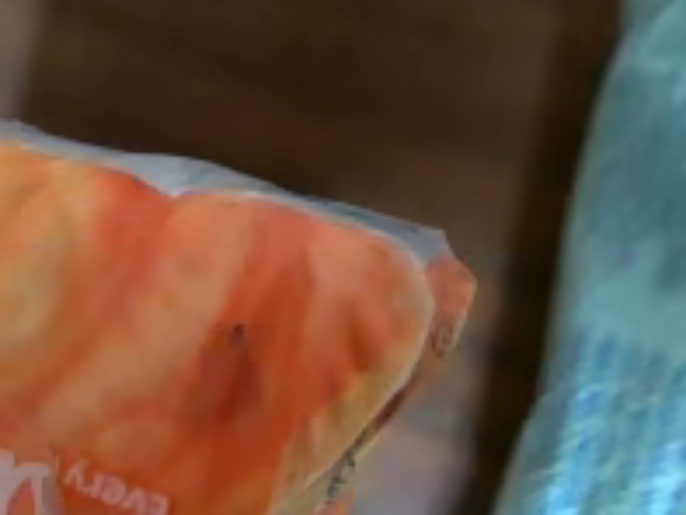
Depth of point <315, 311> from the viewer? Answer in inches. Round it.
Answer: 4 inches
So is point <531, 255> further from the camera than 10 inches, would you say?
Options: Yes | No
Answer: No
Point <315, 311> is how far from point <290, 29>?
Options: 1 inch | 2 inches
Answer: 2 inches
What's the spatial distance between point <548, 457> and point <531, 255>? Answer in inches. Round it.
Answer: 1 inch
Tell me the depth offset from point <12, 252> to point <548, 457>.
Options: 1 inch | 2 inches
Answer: 1 inch
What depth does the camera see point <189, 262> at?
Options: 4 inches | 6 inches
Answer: 4 inches
